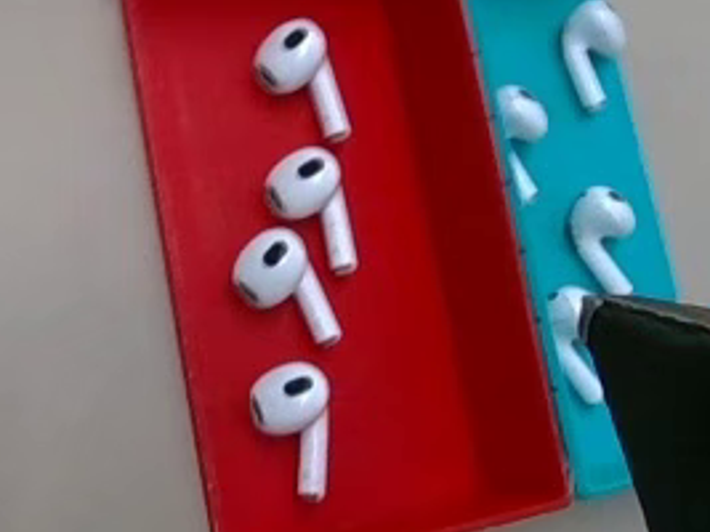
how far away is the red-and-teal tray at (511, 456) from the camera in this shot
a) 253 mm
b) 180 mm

a) 253 mm

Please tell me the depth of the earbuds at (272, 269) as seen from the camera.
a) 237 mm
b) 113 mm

a) 237 mm

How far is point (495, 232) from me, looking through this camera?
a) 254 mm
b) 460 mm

a) 254 mm

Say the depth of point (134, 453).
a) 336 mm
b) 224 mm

b) 224 mm

